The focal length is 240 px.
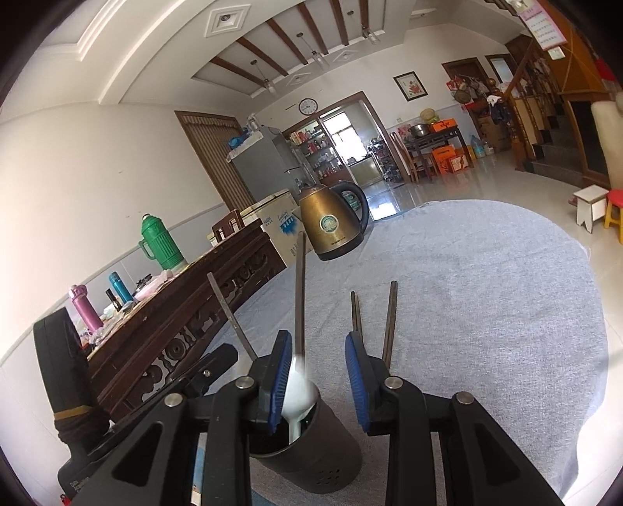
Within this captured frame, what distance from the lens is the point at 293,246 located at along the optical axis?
2.25 m

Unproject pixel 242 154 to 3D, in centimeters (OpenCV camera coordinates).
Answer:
(-96.1, -157.7, 276.6)

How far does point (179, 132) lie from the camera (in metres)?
2.07

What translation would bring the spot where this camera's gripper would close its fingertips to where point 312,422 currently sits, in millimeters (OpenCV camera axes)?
(-3, 61, 7)

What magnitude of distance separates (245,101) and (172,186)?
2.52 m

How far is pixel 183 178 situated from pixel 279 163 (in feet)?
4.02

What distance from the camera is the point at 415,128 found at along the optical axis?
9.838 ft

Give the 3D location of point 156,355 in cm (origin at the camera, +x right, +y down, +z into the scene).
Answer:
(-38.9, 19.8, 46.7)

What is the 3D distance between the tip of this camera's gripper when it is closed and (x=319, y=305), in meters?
0.37

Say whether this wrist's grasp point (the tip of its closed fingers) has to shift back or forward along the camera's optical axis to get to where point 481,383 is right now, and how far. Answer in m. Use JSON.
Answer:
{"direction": "forward", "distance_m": 0.047}

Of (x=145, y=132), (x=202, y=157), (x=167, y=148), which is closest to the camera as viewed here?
(x=145, y=132)

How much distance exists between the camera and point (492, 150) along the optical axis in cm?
300.6

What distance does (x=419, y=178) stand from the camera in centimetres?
380.9

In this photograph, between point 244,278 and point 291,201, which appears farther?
point 291,201

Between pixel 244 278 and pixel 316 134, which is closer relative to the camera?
pixel 244 278

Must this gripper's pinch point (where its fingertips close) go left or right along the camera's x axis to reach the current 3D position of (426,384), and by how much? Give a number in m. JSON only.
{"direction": "right", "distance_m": 0.117}

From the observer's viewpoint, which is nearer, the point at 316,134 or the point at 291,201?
the point at 291,201

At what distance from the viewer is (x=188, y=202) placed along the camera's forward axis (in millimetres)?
1999

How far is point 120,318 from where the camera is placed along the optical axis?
578 millimetres

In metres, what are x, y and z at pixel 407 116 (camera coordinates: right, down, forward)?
(1.691, -2.910, 3.482)

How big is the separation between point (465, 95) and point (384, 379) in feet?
17.05

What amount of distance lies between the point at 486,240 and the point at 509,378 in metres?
0.29

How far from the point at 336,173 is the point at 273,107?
1.90 m

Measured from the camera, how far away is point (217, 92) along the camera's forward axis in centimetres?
241.2

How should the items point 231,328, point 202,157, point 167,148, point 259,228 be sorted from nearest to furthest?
point 231,328 → point 259,228 → point 167,148 → point 202,157

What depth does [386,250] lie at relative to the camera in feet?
1.83

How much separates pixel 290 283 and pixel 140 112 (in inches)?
102.22
